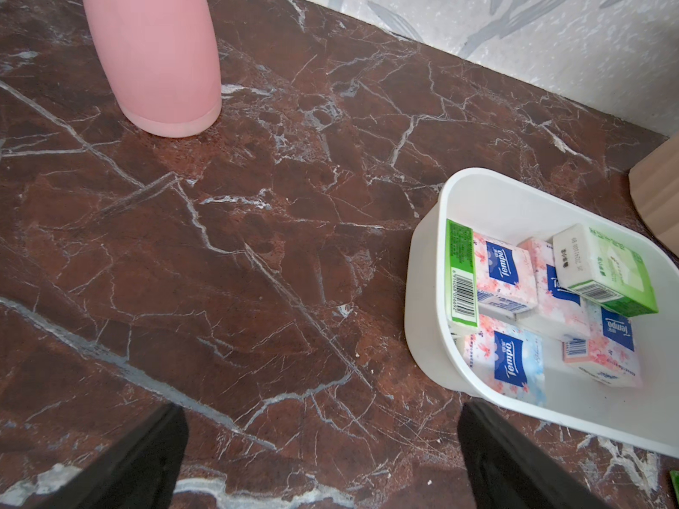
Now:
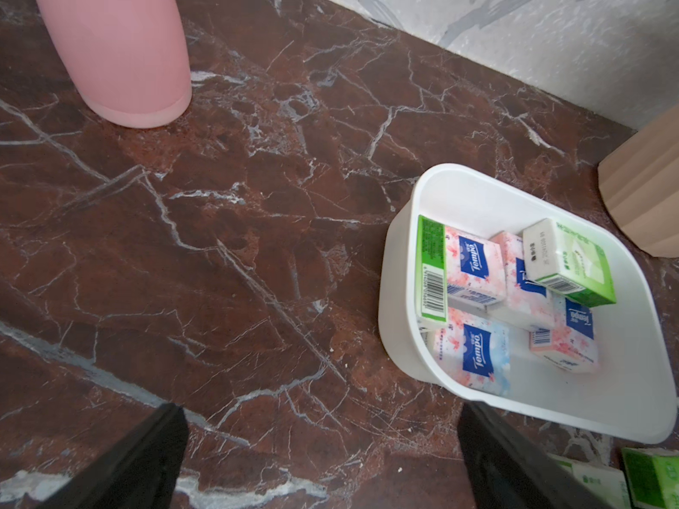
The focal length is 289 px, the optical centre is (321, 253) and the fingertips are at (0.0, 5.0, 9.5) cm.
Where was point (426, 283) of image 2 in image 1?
[455, 286]
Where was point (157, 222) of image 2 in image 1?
[188, 226]
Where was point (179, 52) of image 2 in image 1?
[212, 66]
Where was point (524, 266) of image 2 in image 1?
[555, 272]
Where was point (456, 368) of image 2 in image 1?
[487, 376]
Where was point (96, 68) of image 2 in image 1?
[138, 81]
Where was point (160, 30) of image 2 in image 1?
[197, 45]
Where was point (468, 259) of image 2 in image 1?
[497, 265]
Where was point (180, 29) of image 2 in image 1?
[214, 45]
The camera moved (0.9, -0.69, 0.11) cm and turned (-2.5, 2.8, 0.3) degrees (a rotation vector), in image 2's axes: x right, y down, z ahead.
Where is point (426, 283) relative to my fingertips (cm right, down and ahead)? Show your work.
Match in image 1: (455, 286)
Lens distortion: small
Without the rotation = (455, 286) rotated by (2.5, -2.8, -0.3) degrees = (438, 272)
Shift in x = 438 - 426 = 12 px
Pixels from centre = 438 - 321 = 117 px
Depth = (focal length * move right - pixels from centre * move ahead) / shift = (289 * 0.9 - 117 * 0.11) / 12 = (260.1 - 12.87) / 12 = 247.23 / 12 = 20.6 cm
Right of the camera = (x - centre x) * depth / focal length = (426 - 321) * 20.6 / 289 = 7.5 cm
Down from the camera = (y - centre y) * depth / focal length = (283 - 253) * 20.6 / 289 = 2.1 cm
From the fingertips = (right, down, depth) - fingertips = (7.5, 2.1, 20.6) - (0.0, 5.0, 9.5) = (7.5, -2.9, 11.1) cm
Is that point where the fingertips would close? no
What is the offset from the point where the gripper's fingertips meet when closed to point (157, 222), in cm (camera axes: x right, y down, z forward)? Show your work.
Match in image 1: (188, 226)
Lens distortion: small
Without the rotation = (188, 226) rotated by (2.5, -2.8, -0.3) degrees = (170, 213)
Shift in x = 170 - 157 = 13 px
Pixels from centre = 170 - 321 = -151 px
Depth = (focal length * move right - pixels from centre * move ahead) / shift = (289 * 0.9 - (-151) * 0.11) / 13 = (260.1 - (-16.61)) / 13 = 276.71 / 13 = 21.3 cm
Right of the camera = (x - centre x) * depth / focal length = (157 - 321) * 21.3 / 289 = -12.1 cm
Down from the camera = (y - centre y) * depth / focal length = (222 - 253) * 21.3 / 289 = -2.3 cm
From the fingertips = (right, down, depth) - fingertips = (-12.1, -2.3, 21.3) - (0.0, 5.0, 9.5) = (-12.1, -7.3, 11.8) cm
Is that point where the fingertips would close? no
